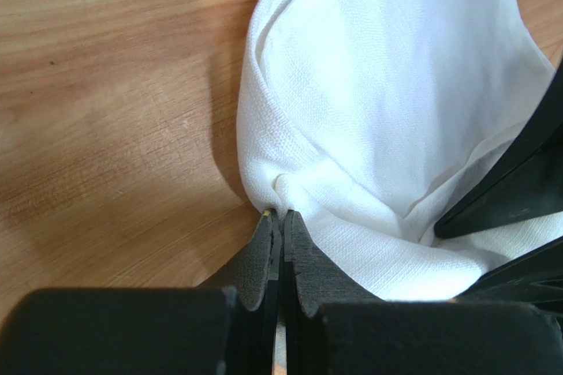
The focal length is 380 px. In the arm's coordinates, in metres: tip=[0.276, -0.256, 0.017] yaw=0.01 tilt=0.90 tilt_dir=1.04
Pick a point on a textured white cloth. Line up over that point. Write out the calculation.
Textured white cloth: pixel (398, 71)
Spot straight below the gripper: (271, 216)
Offset right in the image ~ 0.071 m
Offset up in the image ~ 0.064 m
Image right, in the arm's axes = (cos(yaw), sin(yaw)) = (cos(0.01), sin(0.01)) = (1.000, 0.010)
Image up, in the arm's axes = (-sin(yaw), cos(yaw)) = (-0.010, 1.000)
Move = offset right * image right + offset up * image up = 0.071 * (1.000, 0.010) + 0.064 * (-0.010, 1.000) = (0.070, 0.065) m
Goal = tip + move = (0.276, -0.256) + (0.070, 0.065) = (0.346, -0.191) m
Length of the move = sqrt(0.070**2 + 0.065**2) = 0.096 m
Lined up before the move (within 0.02 m)? 0.096 >= 0.02, so no
